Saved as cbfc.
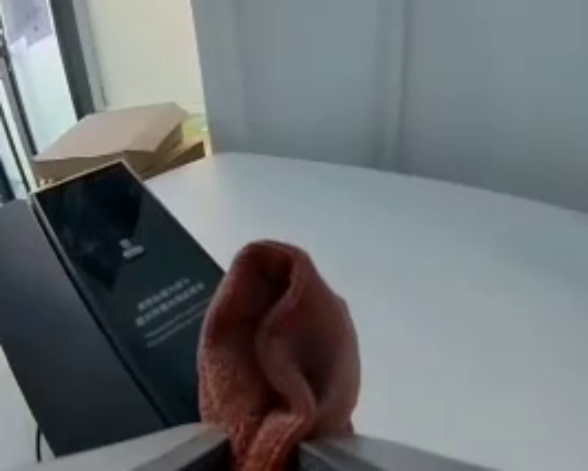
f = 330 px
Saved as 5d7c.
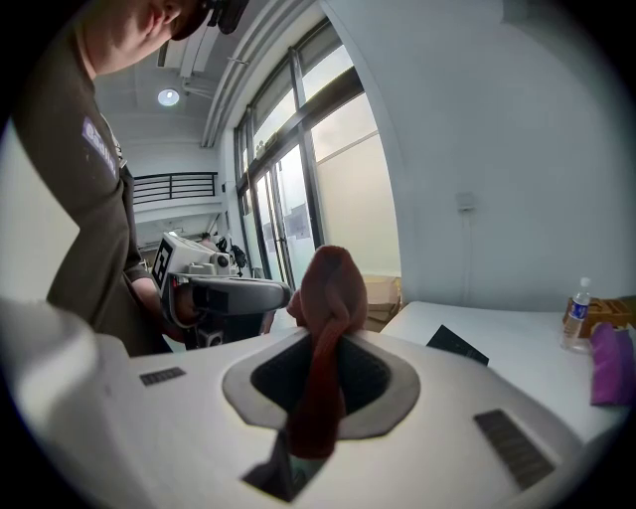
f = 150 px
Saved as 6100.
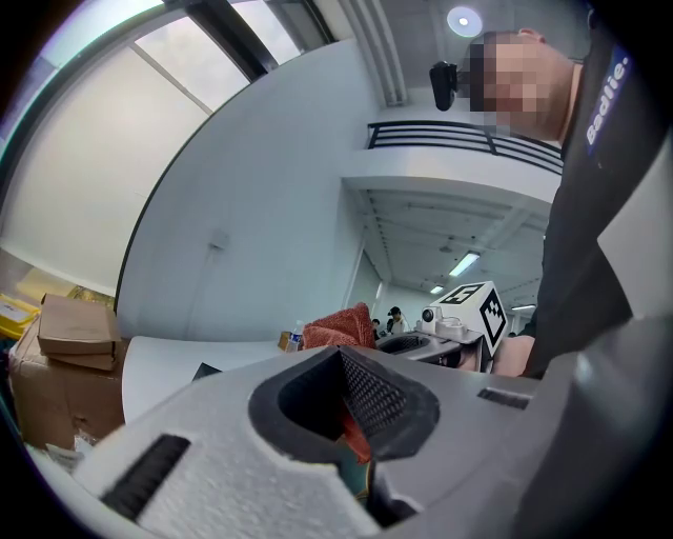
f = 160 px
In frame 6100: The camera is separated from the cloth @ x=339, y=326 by 153 millimeters.
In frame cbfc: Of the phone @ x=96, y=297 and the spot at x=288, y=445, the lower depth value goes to the spot at x=288, y=445.
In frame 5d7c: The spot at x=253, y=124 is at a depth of 2466 millimeters.
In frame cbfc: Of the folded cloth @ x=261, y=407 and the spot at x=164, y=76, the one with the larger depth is the spot at x=164, y=76.
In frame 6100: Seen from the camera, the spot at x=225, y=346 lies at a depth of 627 millimeters.
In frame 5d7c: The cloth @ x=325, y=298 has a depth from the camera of 99 millimeters.
